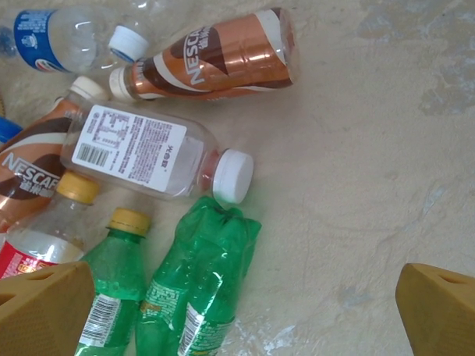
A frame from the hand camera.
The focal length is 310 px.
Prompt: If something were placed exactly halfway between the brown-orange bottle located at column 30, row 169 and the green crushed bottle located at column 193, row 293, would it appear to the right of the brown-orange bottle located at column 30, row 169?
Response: yes

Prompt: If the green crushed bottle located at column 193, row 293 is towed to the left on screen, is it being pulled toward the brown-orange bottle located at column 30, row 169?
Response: yes

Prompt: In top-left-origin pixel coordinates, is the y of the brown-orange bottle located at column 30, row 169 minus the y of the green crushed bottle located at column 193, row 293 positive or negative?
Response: negative

